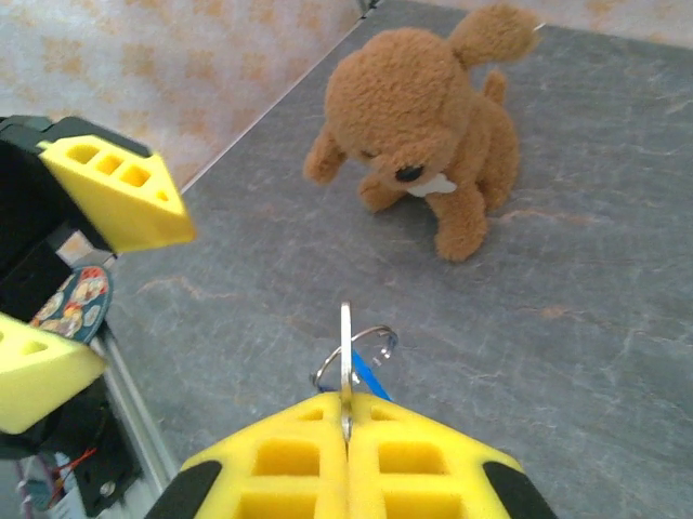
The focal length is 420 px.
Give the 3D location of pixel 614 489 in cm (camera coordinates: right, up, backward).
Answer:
(18.9, -16.8, -30.1)

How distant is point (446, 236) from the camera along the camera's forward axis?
0.423 metres

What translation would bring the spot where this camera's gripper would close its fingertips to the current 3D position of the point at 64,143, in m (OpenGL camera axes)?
(-0.116, 0.081, -0.076)

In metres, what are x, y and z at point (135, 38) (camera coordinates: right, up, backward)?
(-0.311, 0.315, -0.606)

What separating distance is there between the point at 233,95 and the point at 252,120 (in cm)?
6.2

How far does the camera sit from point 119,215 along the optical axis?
0.583ft

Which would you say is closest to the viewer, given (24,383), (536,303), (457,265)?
(24,383)

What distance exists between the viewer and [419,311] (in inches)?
16.76

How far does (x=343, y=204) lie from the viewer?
1.762 ft

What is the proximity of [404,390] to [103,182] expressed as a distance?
31.2cm

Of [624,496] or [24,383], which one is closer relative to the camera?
[24,383]

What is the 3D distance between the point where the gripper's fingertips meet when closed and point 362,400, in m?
0.009

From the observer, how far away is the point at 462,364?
384mm

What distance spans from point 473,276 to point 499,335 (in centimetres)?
6.6

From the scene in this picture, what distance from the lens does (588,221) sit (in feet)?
1.332

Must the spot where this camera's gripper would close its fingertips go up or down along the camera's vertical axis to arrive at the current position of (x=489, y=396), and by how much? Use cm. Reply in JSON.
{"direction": "down", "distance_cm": 8.6}

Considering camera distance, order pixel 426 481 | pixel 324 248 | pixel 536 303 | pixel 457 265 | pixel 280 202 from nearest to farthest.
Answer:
pixel 426 481 < pixel 536 303 < pixel 457 265 < pixel 324 248 < pixel 280 202

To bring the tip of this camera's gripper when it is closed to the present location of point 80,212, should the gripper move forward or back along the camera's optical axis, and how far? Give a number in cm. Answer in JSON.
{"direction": "forward", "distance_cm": 9.4}

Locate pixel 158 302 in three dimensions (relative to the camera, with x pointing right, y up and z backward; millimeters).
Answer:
(-263, -63, -577)

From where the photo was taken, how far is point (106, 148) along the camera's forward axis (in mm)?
173

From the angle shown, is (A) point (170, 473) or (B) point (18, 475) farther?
(B) point (18, 475)

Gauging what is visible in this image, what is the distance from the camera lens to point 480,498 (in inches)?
2.21

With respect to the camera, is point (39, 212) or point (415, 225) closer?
point (39, 212)

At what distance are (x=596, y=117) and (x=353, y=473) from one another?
1.691ft

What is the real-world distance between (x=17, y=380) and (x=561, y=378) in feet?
1.179

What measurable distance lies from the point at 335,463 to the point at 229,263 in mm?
524

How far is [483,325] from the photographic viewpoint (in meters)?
0.394
